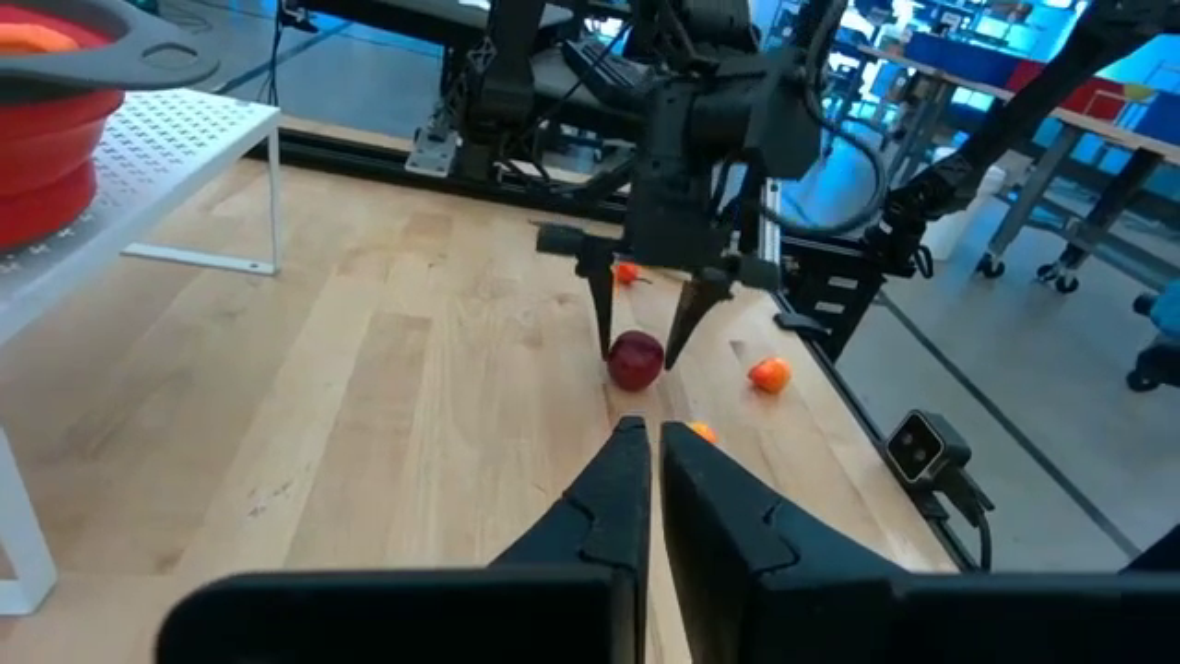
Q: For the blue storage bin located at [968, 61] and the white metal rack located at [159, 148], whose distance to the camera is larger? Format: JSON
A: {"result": "blue storage bin"}
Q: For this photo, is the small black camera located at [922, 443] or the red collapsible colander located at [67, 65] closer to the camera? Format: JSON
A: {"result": "red collapsible colander"}
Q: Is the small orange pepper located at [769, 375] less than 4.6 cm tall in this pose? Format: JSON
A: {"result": true}
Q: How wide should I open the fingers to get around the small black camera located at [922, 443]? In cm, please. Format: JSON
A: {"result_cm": 5.0}
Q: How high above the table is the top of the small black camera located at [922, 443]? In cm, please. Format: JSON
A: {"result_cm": 5.2}
